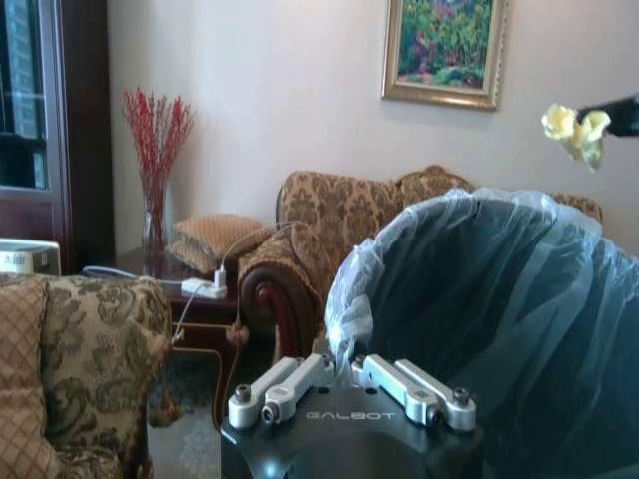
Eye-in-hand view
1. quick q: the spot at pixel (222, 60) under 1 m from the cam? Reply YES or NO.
NO
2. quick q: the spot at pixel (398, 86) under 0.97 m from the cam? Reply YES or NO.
NO
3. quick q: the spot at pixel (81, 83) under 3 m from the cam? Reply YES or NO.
YES
